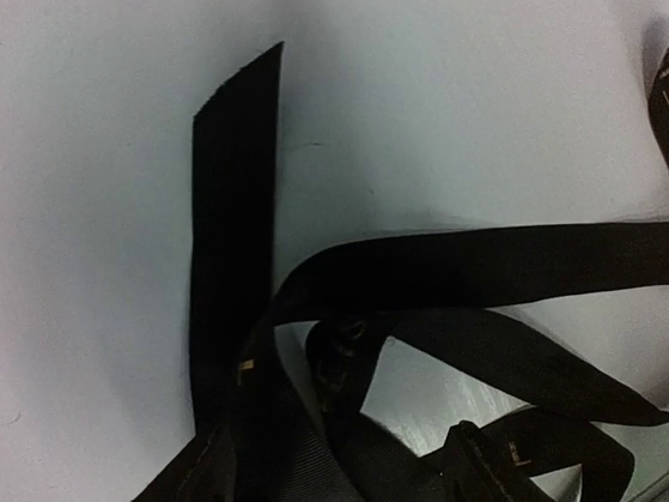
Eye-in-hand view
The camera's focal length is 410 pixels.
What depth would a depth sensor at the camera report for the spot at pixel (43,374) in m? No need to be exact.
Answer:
0.12
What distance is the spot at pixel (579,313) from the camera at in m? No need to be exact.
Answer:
0.13
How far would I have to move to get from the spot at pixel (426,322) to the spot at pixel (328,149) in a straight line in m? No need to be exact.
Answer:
0.06
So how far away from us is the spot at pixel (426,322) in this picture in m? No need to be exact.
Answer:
0.12
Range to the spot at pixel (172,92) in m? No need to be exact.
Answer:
0.12
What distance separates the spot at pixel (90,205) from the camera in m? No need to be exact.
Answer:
0.12
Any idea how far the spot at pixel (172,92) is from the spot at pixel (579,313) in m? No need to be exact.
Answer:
0.16
